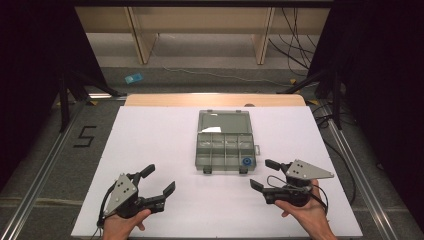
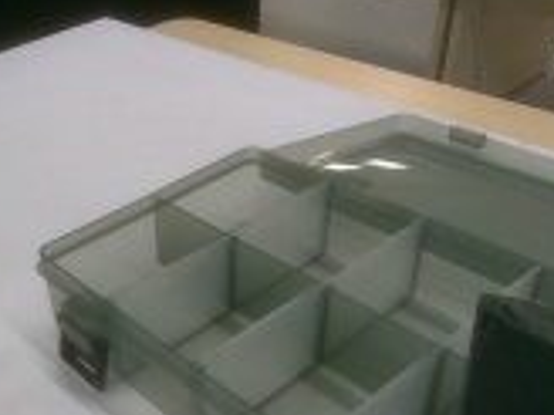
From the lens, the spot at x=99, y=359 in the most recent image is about 10.5 inches away.
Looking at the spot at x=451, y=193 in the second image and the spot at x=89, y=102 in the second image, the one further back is the spot at x=89, y=102 in the second image.
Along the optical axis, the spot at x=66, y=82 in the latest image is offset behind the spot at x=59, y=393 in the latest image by 10.6 inches.
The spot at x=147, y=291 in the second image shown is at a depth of 10.8 inches.
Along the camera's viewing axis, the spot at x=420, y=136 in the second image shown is 18.1 inches out.
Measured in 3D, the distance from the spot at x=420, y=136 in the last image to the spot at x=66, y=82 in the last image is 10.2 inches.
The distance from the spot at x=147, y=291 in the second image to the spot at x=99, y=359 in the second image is 1.2 inches.
